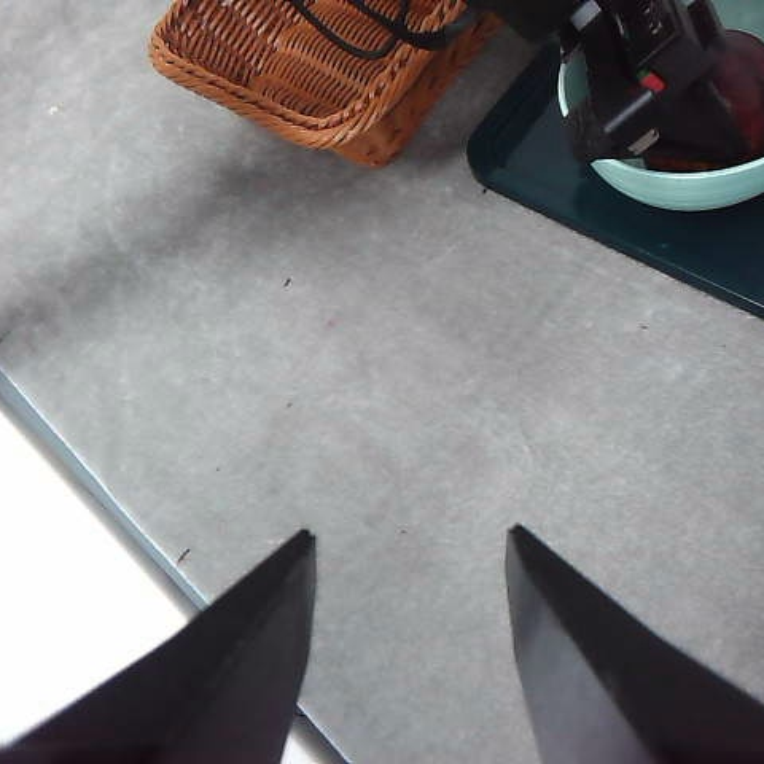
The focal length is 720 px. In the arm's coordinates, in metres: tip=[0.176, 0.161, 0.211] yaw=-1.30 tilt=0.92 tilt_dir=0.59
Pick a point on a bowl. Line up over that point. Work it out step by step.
Bowl: at (721, 179)
Going straight down, the gripper lands at: (590, 672)
Offset right in the picture ≈ 0.079 m
Offset up in the picture ≈ 0.172 m
Picture right, in the arm's axes = (cos(yaw), sin(yaw)) = (cos(-1.30), sin(-1.30)) = (0.267, -0.964)
Picture up, in the arm's axes = (-sin(yaw), cos(yaw)) = (0.964, 0.267)
Move = offset right * picture right + offset up * picture up = 0.079 * (0.267, -0.964) + 0.172 * (0.964, 0.267) = (0.187, -0.030) m
New position = tip + move = (0.176, 0.161) + (0.187, -0.030) = (0.363, 0.131) m
Length of the move = sqrt(0.187^2 + (-0.030)^2) = 0.189 m
Lined up already (within 0.02 m)? 0.189 >= 0.02, so no
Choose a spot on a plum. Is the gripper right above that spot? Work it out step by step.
Plum: at (756, 83)
Going straight down, the gripper lands at: (590, 672)
Offset right in the picture ≈ 0.099 m
Offset up in the picture ≈ 0.212 m
Picture right, in the arm's axes = (cos(yaw), sin(yaw)) = (cos(-1.30), sin(-1.30)) = (0.267, -0.964)
Picture up, in the arm's axes = (-sin(yaw), cos(yaw)) = (0.964, 0.267)
Move = offset right * picture right + offset up * picture up = 0.099 * (0.267, -0.964) + 0.212 * (0.964, 0.267) = (0.231, -0.039) m
New position = tip + move = (0.176, 0.161) + (0.231, -0.039) = (0.407, 0.122) m
Length of the move = sqrt(0.231^2 + (-0.039)^2) = 0.234 m
Lined up (within 0.02 m)? 0.234 >= 0.02, so no
